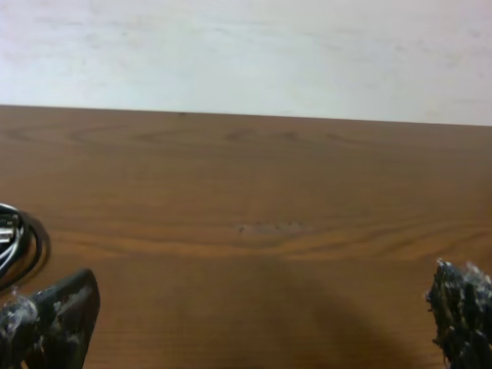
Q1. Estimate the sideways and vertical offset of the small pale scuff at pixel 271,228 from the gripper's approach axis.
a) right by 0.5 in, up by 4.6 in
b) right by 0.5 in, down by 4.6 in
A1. b) right by 0.5 in, down by 4.6 in

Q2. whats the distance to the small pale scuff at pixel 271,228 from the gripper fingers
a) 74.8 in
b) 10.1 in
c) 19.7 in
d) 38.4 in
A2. b) 10.1 in

